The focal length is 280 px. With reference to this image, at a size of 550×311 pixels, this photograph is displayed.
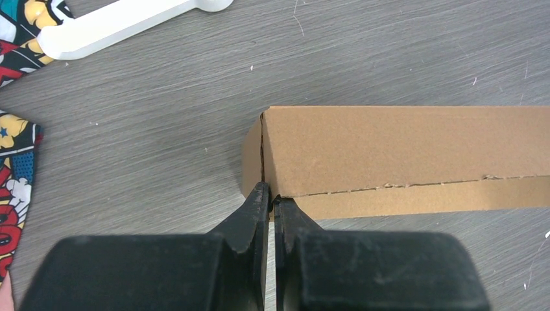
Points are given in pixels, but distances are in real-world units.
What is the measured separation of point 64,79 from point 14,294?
229mm

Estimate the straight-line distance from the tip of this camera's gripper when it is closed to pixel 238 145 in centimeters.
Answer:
19.0

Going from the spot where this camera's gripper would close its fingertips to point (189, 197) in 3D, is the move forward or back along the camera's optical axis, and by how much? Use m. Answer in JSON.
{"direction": "forward", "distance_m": 0.171}

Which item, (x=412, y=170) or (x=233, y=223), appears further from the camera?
(x=412, y=170)

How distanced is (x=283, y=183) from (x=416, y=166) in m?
0.067

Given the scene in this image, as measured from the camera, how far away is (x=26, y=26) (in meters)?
0.291

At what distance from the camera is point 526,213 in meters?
0.399

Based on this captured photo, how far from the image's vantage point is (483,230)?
15.18 inches

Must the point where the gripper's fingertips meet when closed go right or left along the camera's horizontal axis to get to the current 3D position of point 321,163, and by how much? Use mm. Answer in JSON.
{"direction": "right", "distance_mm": 24}

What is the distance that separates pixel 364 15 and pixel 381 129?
287 mm

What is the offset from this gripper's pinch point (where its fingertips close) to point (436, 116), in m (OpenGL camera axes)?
(0.097, 0.042, -0.013)

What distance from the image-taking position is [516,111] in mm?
180

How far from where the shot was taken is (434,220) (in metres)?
0.373

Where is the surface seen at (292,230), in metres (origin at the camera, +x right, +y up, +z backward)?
(0.005, -0.022, -0.084)

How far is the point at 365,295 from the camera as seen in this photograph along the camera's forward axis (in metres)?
0.029

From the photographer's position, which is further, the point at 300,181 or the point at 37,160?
the point at 37,160

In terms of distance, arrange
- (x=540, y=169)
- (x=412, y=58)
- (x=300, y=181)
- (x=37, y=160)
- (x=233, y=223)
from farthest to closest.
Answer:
(x=412, y=58)
(x=37, y=160)
(x=540, y=169)
(x=300, y=181)
(x=233, y=223)

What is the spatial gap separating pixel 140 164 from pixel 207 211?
9.2 cm

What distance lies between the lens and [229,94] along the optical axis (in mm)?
333

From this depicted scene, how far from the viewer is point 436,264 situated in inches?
1.23

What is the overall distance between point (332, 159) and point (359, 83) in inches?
10.37

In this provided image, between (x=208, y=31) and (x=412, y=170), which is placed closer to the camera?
(x=412, y=170)

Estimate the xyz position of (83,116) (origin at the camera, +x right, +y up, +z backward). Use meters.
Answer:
(-0.209, 0.044, -0.304)

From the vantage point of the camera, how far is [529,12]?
1.369 ft

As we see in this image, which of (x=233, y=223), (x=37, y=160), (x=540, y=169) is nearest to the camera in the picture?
(x=233, y=223)

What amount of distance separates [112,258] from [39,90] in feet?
1.191

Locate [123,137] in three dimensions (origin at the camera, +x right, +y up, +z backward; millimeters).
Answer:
(-168, 23, -310)
